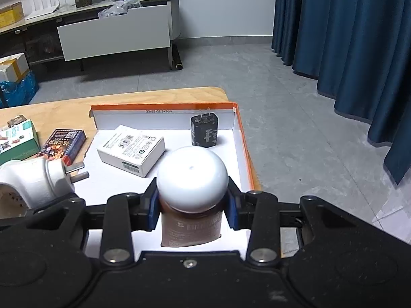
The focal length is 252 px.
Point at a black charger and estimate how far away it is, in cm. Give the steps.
Pixel: (205, 133)
Opposite edges: (191, 130), (217, 130)
Apparent span = 217 - 191 = 26 px
Actual span: about 3.6 cm
Depth = focal length * actual span / apparent span = 252 * 3.6 / 26 = 34.9 cm
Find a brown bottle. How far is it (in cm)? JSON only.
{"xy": [190, 226], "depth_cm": 10.6}
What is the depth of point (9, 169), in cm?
13.7
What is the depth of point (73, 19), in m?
1.213
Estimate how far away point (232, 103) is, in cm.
36.1
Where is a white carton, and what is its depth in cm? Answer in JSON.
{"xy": [131, 150], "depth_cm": 31.9}
